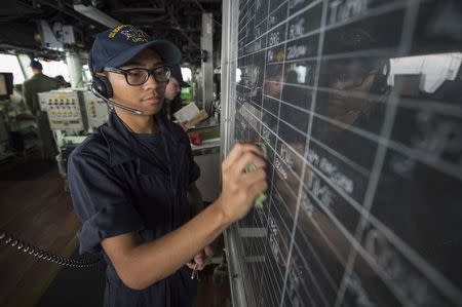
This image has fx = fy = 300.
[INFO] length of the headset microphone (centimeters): 14.9
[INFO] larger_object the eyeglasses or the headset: headset
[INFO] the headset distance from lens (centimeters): 79.8
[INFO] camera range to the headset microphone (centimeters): 79.8
